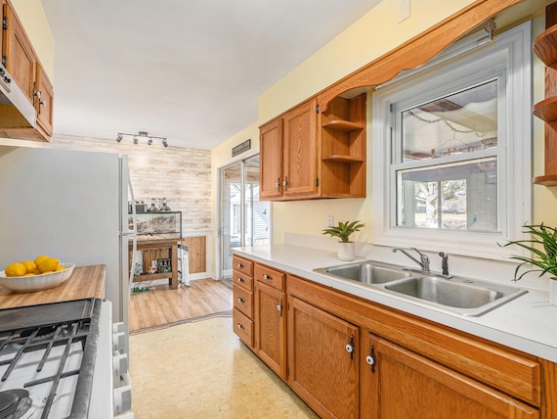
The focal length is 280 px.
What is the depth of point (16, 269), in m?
1.354
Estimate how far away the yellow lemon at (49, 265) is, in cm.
145.0
